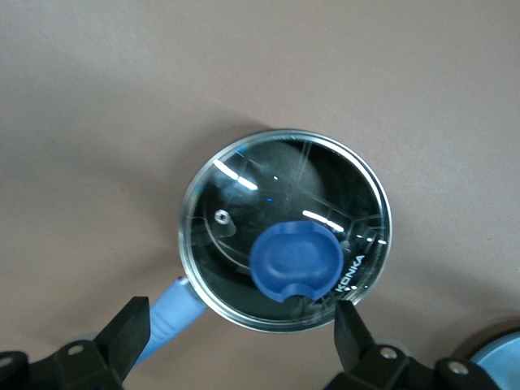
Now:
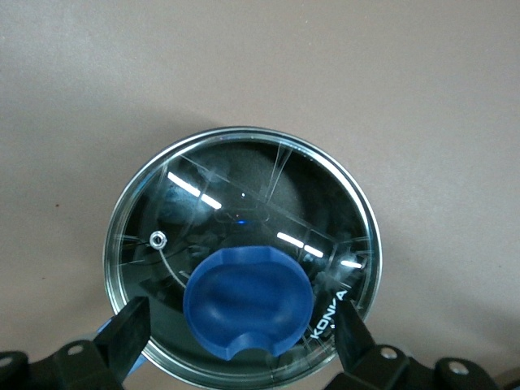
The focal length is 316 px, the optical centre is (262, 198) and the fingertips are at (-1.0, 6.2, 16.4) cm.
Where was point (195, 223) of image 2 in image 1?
[250, 204]
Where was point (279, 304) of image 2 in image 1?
[318, 263]
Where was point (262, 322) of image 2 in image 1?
[305, 276]
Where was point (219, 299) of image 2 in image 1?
[274, 259]
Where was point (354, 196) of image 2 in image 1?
[371, 182]
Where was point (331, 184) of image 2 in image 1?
[352, 172]
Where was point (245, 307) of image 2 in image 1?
[293, 265]
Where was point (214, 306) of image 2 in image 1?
[270, 264]
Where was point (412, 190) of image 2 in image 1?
[417, 175]
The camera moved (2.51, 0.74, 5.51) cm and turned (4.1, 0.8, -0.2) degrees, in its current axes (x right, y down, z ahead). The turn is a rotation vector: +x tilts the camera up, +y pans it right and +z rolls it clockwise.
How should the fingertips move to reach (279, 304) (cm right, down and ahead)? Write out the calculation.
In image 1: (318, 263)
Lens distortion: small
With the camera's turn undone = (318, 263) rotated by (-4.1, -0.8, 0.2) degrees = (314, 287)
Disparity in x = 314 - 279 = 35 px
Pixels from centre = 314 - 262 = 52 px
Depth = (focal length * move right - pixels from centre * move ahead) / disparity = (316 * 2.51 - 52 * 5.51) / 35 = (793.16 - 286.52) / 35 = 506.64 / 35 = 14.5 cm
Right of the camera = (x - centre x) * depth / focal length = (279 - 262) * 14.5 / 316 = 0.8 cm
Down from the camera = (y - centre y) * depth / focal length = (304 - 198) * 14.5 / 316 = 4.9 cm
Offset = (right, down, depth) - fingertips = (0.8, 4.9, 14.5) - (-1.0, 6.2, 16.4) = (1.8, -1.3, -1.9) cm
Between the fingers? maybe
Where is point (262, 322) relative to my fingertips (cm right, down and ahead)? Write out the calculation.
In image 1: (305, 276)
Lens distortion: small
With the camera's turn undone = (305, 276) rotated by (-4.1, -0.8, 0.2) degrees = (301, 300)
Disparity in x = 301 - 262 = 39 px
Pixels from centre = 301 - 262 = 39 px
Depth = (focal length * move right - pixels from centre * move ahead) / disparity = (316 * 2.51 - 39 * 5.51) / 39 = (793.16 - 214.89) / 39 = 578.27 / 39 = 14.8 cm
Right of the camera = (x - centre x) * depth / focal length = (262 - 262) * 14.8 / 316 = 0.0 cm
Down from the camera = (y - centre y) * depth / focal length = (322 - 198) * 14.8 / 316 = 5.8 cm
Offset = (right, down, depth) - fingertips = (0.0, 5.8, 14.8) - (-1.0, 6.2, 16.4) = (1.0, -0.4, -1.6) cm
Between the fingers? yes
